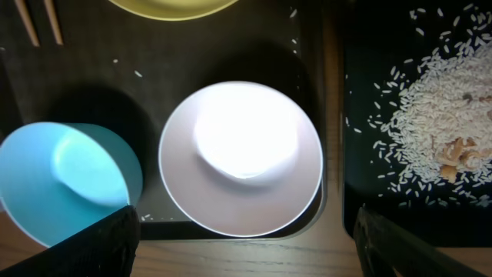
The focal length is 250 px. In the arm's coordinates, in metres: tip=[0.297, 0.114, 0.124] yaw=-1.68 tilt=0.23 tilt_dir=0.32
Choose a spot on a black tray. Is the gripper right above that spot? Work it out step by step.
Black tray: at (65, 85)
Spot straight below the gripper: (259, 145)
Error right in the picture ≈ -0.180 m
Error up in the picture ≈ 0.053 m
Picture right, in the arm's axes = (cos(yaw), sin(yaw)) = (cos(-1.68), sin(-1.68)) = (-0.109, -0.994)
Picture up, in the arm's axes = (-sin(yaw), cos(yaw)) = (0.994, -0.109)
Move = error right × picture right + error up × picture up = -0.180 × (-0.109, -0.994) + 0.053 × (0.994, -0.109) = (0.072, 0.173) m
Target = tip + move = (0.297, 0.114) + (0.072, 0.173) = (0.369, 0.287) m
Distance to move = √(0.072² + 0.173²) = 0.187 m
Lined up (within 0.02 m)? 0.187 ≥ 0.02, so no
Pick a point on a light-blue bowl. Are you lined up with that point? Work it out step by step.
Light-blue bowl: at (71, 171)
Spot straight below the gripper: (259, 145)
Error right in the picture ≈ -0.190 m
Error up in the picture ≈ -0.034 m
Picture right, in the arm's axes = (cos(yaw), sin(yaw)) = (cos(-1.68), sin(-1.68)) = (-0.109, -0.994)
Picture up, in the arm's axes = (-sin(yaw), cos(yaw)) = (0.994, -0.109)
Move = error right × picture right + error up × picture up = -0.190 × (-0.109, -0.994) + (-0.034) × (0.994, -0.109) = (-0.013, 0.193) m
Target = tip + move = (0.297, 0.114) + (-0.013, 0.193) = (0.284, 0.307) m
Distance to move = √((-0.013)² + 0.193²) = 0.193 m
Lined up (within 0.02 m)? 0.193 ≥ 0.02, so no
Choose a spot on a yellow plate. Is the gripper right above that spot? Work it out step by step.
Yellow plate: at (159, 12)
Spot straight below the gripper: (259, 145)
Error right in the picture ≈ -0.079 m
Error up in the picture ≈ 0.108 m
Picture right, in the arm's axes = (cos(yaw), sin(yaw)) = (cos(-1.68), sin(-1.68)) = (-0.109, -0.994)
Picture up, in the arm's axes = (-sin(yaw), cos(yaw)) = (0.994, -0.109)
Move = error right × picture right + error up × picture up = -0.079 × (-0.109, -0.994) + 0.108 × (0.994, -0.109) = (0.116, 0.067) m
Target = tip + move = (0.297, 0.114) + (0.116, 0.067) = (0.413, 0.181) m
Distance to move = √(0.116² + 0.067²) = 0.134 m
Lined up (within 0.02 m)? 0.134 ≥ 0.02, so no
